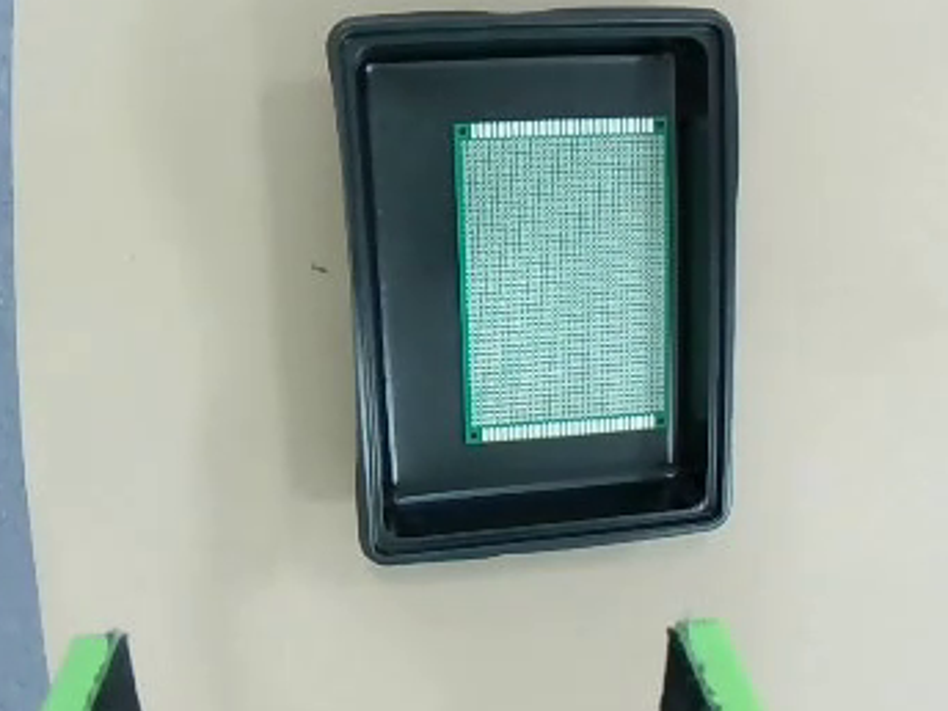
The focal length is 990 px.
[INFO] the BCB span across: 0.079 m
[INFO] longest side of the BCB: 0.119 m
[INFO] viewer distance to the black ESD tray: 0.358 m
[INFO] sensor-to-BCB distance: 0.360 m
